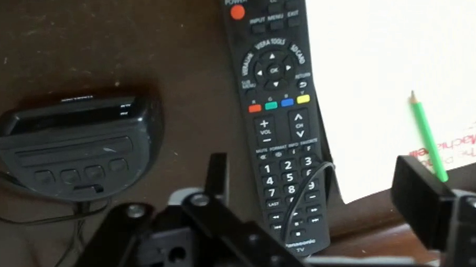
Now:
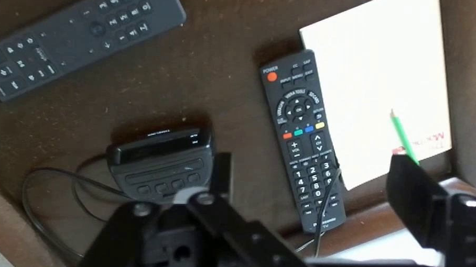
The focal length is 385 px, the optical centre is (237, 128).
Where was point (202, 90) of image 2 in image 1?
[142, 42]
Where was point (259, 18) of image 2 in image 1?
out of view
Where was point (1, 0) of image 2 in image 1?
out of view
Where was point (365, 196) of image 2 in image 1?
[370, 215]
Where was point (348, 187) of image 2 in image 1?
[345, 199]
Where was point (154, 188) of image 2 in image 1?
[60, 175]
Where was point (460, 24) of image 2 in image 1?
out of view
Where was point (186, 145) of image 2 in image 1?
[110, 116]
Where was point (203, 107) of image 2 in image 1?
[144, 68]
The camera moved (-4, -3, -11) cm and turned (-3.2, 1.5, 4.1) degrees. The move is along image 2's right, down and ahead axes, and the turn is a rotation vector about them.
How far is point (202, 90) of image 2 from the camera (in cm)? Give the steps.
Match in image 1: (142, 42)
Lens distortion: small
With the camera's turn undone = (142, 42) rotated by (3.2, -1.5, -4.1) degrees = (123, 26)
Disparity in x = 123 - 202 = -79 px
Pixels from centre = 123 - 237 = -114 px
Depth = (focal length × move right - pixels from centre × move ahead) / disparity = (385 × (-4) - (-114) × (-11)) / (-79) = (-1540 - 1254) / (-79) = -2794 / (-79) = 35.4 cm
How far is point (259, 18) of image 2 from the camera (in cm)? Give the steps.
Match in image 1: out of view, so can't triangulate
Estimated depth ≈ 33.3 cm
